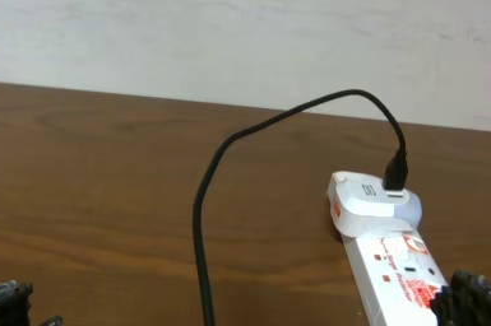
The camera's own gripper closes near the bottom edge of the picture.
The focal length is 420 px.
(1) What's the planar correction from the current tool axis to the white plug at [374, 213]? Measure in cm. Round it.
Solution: 12 to the right, 10 down
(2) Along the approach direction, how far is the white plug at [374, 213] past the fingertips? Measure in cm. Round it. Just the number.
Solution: 22
